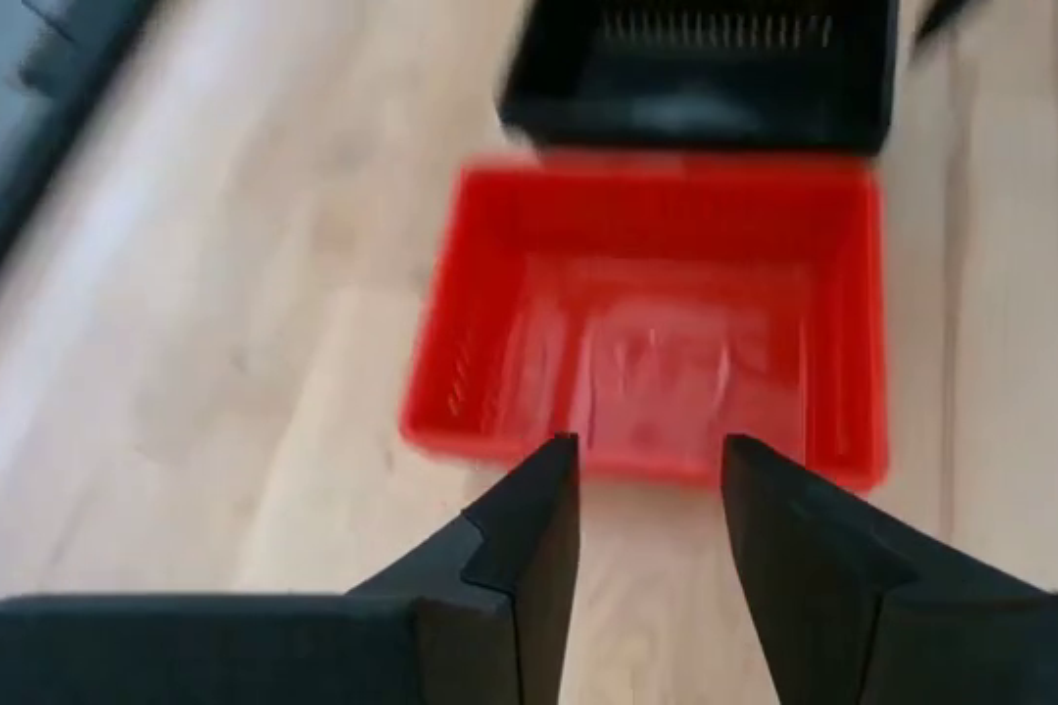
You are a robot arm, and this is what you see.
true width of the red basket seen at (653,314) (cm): 15
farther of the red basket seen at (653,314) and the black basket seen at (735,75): black basket
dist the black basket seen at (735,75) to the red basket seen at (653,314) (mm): 146
